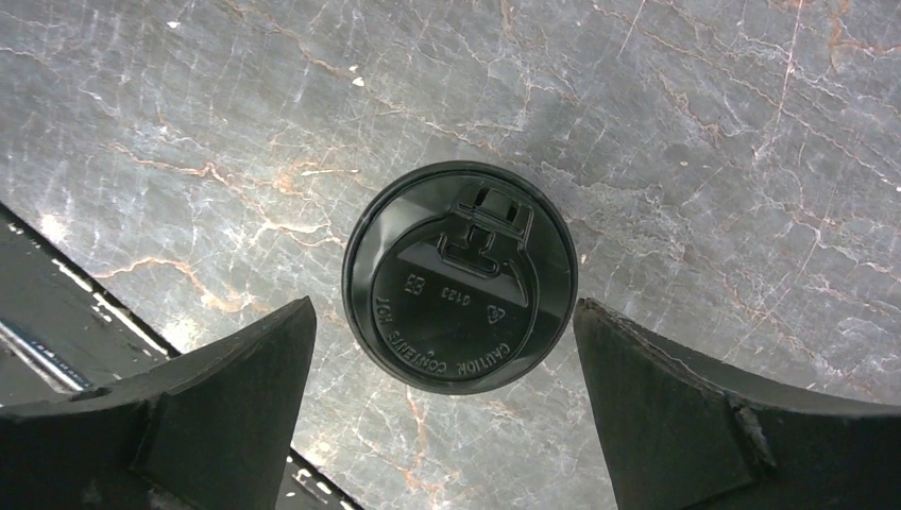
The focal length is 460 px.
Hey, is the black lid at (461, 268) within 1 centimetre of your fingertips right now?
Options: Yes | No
No
